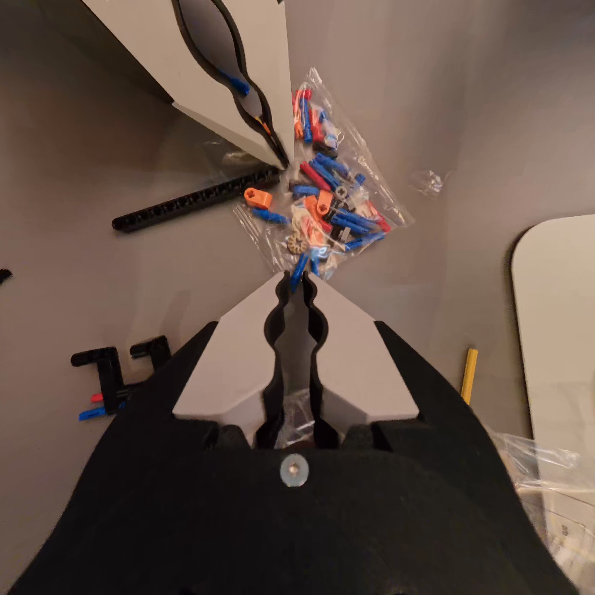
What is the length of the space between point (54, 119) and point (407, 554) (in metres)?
0.254

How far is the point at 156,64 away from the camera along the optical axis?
0.099 meters

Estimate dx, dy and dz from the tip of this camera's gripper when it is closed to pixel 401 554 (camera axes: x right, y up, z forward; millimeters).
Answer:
(16, -56, -113)

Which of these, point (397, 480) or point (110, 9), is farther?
point (110, 9)

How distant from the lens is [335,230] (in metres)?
0.156

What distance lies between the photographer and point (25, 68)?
6.09 inches

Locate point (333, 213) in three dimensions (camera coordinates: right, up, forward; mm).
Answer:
(22, 52, 153)

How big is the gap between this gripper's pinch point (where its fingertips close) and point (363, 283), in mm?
41

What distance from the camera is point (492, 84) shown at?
15.9 centimetres

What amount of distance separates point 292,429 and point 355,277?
102 millimetres

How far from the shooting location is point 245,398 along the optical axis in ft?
0.219

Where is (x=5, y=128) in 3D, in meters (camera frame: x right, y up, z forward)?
(-0.180, 0.104, 0.154)

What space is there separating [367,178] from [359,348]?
121 millimetres

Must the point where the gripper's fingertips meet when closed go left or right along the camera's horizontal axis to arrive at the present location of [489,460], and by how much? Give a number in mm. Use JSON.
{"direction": "right", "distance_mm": 42}

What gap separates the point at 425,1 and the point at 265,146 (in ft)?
0.488

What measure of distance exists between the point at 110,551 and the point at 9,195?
0.213 m

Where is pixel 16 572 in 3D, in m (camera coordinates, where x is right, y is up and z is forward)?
(-0.167, -0.163, 0.148)

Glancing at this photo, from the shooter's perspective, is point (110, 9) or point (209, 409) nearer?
point (209, 409)

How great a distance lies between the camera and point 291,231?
0.514ft

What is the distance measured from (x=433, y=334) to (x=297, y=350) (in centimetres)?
8.6

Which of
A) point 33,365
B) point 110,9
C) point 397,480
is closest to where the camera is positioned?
point 397,480

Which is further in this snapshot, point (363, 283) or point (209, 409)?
point (363, 283)

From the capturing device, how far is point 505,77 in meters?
0.159

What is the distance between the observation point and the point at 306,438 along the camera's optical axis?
0.503ft

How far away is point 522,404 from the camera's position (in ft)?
0.514

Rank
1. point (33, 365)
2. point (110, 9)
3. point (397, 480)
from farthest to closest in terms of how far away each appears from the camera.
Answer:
point (33, 365) → point (110, 9) → point (397, 480)

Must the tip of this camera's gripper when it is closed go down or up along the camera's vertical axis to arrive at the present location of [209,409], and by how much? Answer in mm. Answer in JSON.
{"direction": "down", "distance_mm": 44}
